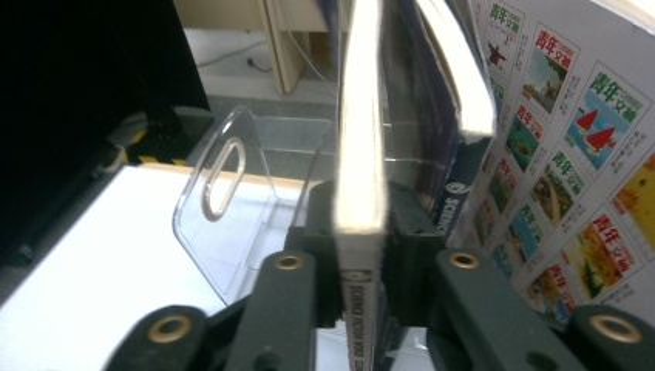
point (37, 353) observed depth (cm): 31.4
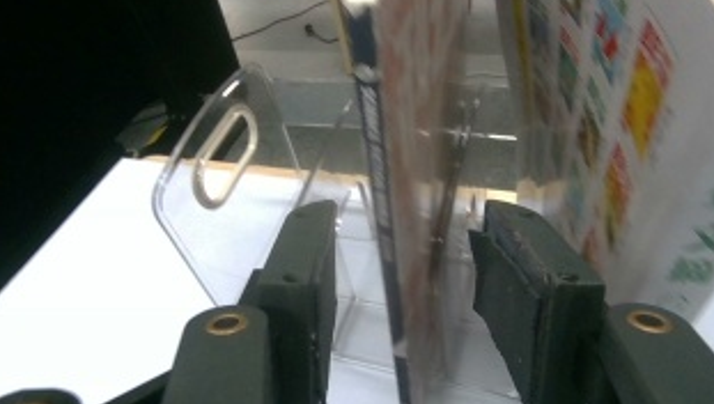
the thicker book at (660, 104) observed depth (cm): 10.8
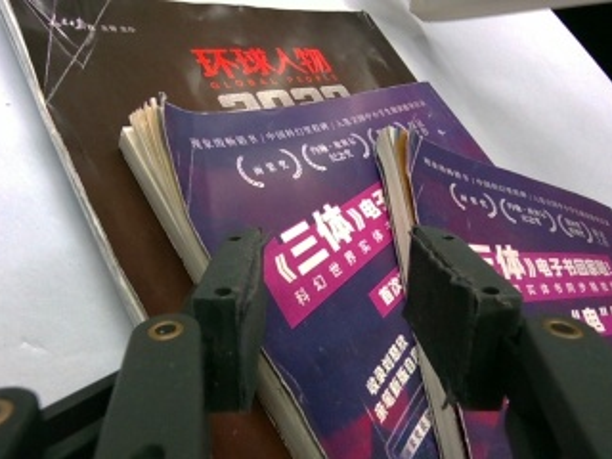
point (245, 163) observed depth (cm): 14.9
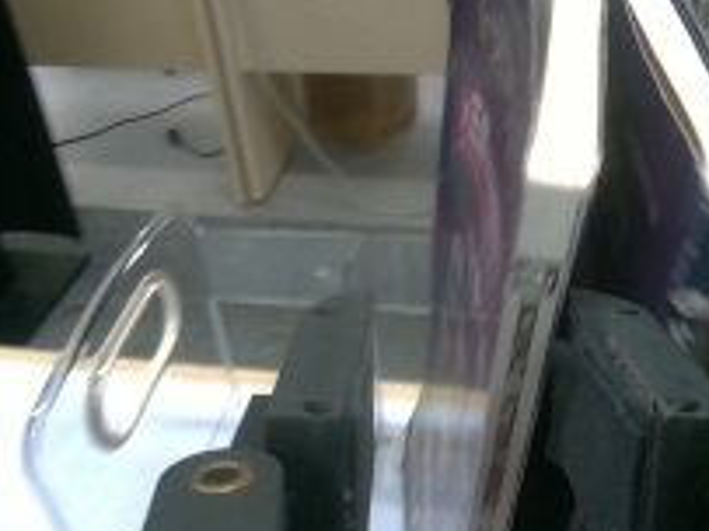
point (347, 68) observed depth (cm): 156.2
